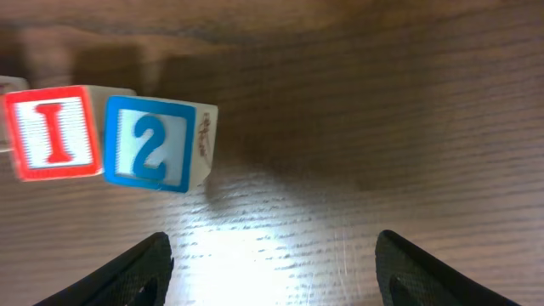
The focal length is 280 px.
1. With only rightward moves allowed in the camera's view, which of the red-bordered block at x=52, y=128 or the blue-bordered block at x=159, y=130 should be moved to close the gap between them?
the red-bordered block
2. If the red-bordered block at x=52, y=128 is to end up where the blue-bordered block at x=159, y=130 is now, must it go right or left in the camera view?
right
